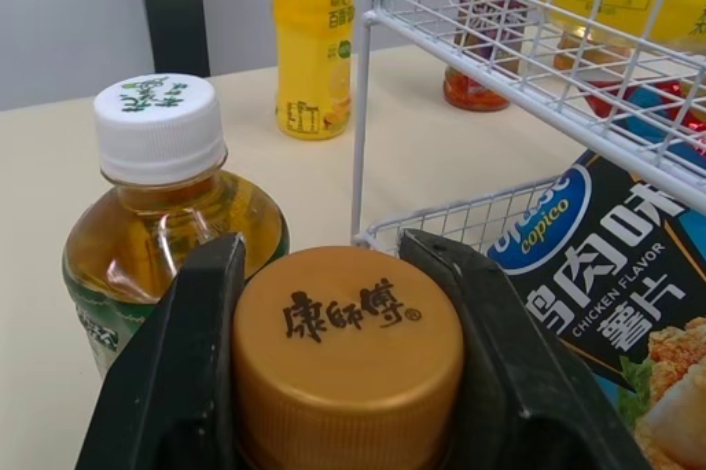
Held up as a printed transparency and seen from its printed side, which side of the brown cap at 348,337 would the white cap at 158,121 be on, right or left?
left
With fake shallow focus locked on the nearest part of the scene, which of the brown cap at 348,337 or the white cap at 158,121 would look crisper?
the brown cap
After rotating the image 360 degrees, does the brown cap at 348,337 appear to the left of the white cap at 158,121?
no
